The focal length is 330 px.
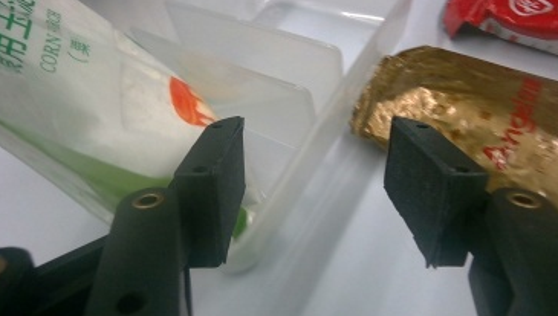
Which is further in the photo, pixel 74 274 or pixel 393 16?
pixel 393 16

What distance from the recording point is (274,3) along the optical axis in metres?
0.297

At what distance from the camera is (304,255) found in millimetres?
175

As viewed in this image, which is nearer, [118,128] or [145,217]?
[145,217]

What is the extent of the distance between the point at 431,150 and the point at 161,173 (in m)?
0.086

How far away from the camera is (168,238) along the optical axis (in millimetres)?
65

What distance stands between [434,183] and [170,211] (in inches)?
2.43

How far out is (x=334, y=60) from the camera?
0.539ft

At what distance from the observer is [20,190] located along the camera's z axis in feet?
0.771

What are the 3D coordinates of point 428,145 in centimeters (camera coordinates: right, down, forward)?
(4.0, -0.3, 8.6)

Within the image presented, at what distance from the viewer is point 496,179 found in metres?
0.156

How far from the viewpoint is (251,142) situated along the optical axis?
21.8 centimetres

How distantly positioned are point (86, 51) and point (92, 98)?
0.071 ft

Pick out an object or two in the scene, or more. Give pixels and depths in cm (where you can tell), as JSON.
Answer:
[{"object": "clear plastic bin", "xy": [369, 38]}, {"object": "gold foil packet", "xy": [506, 122], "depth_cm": 15.8}, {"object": "white-and-green corn starch bag", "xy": [69, 84], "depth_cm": 11.8}]

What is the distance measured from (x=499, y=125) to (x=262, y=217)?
4.90 inches

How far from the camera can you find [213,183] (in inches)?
3.12

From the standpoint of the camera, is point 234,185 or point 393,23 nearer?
point 234,185

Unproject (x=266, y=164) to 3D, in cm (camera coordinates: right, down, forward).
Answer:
(-0.7, 0.4, 20.8)
